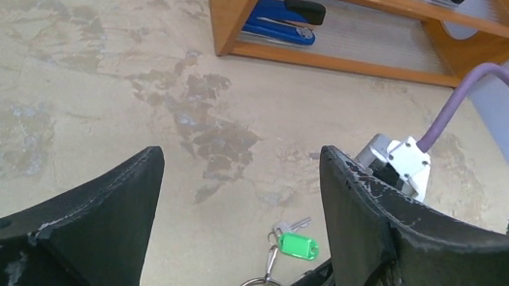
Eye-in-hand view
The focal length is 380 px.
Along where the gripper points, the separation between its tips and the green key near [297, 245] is 0.070 m.
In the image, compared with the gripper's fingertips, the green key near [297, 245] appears lower.
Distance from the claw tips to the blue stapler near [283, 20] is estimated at 0.443 m.
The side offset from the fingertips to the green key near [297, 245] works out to 0.047 m right.
